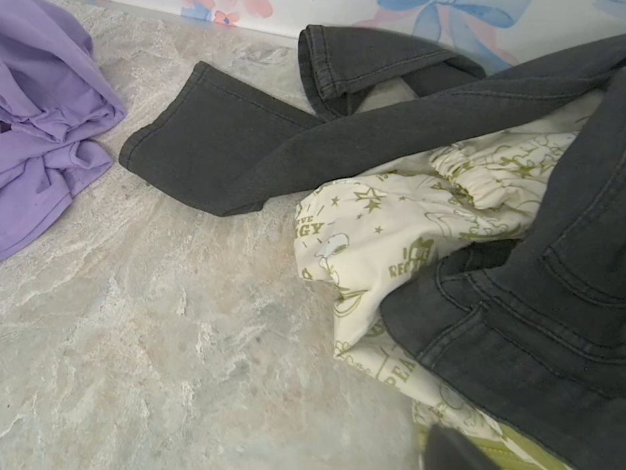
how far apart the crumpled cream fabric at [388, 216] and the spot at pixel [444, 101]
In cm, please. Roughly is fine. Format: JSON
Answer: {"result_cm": 11}
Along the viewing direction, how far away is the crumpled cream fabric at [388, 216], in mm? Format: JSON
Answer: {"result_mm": 369}
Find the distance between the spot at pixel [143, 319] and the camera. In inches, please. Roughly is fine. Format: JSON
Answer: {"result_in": 16}
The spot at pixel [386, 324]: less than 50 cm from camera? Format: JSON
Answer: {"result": true}
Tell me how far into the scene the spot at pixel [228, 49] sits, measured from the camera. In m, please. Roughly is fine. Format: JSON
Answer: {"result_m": 0.55}
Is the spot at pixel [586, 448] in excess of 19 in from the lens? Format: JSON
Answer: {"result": false}
